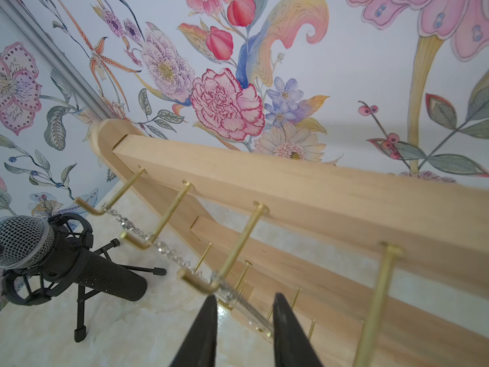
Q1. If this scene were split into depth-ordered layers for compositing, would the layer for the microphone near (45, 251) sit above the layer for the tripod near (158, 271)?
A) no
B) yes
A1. B)

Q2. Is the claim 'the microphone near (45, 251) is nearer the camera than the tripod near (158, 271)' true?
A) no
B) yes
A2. B)

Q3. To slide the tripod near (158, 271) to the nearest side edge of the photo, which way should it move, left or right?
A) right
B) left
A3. B)

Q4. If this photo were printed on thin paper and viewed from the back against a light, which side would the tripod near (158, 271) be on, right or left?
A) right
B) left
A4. A)

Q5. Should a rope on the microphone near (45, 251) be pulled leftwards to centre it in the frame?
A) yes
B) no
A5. B)

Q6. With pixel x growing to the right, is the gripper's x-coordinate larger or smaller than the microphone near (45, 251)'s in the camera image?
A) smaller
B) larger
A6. B)

